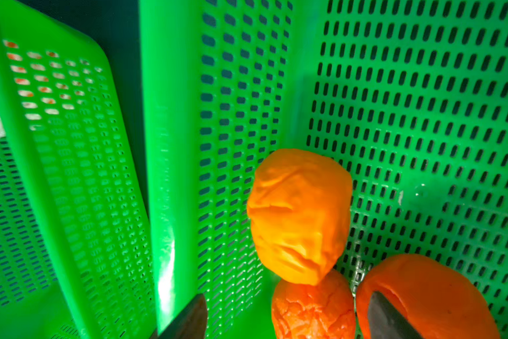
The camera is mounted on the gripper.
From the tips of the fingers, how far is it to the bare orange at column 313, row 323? 0.059 m
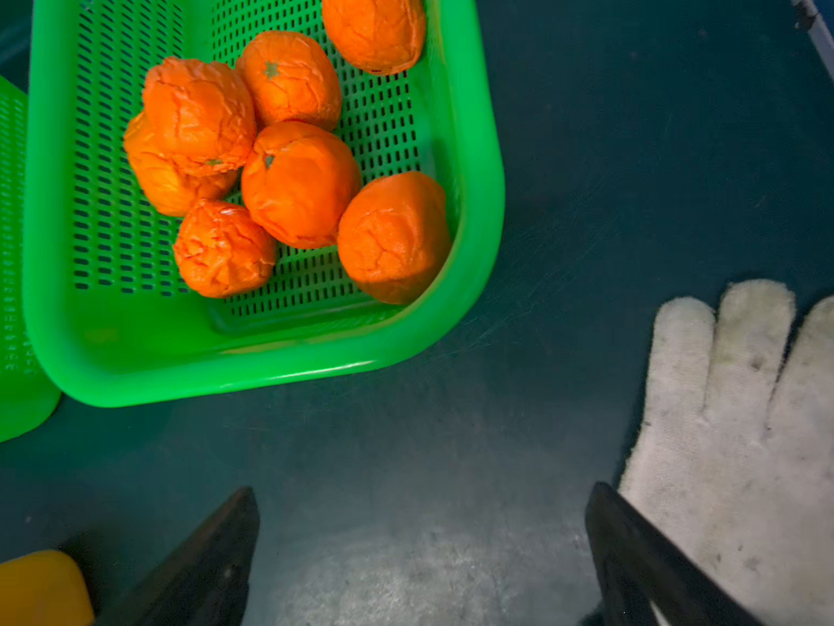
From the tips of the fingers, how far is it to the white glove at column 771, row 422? 0.199 m
